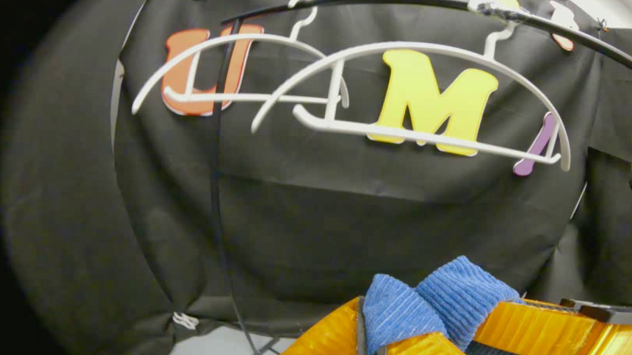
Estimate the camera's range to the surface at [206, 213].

70.3 centimeters

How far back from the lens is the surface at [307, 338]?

8.9 centimeters

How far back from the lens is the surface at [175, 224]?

71.4 centimeters

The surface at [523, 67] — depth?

46.4 centimeters

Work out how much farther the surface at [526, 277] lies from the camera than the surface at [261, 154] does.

9.5 centimeters

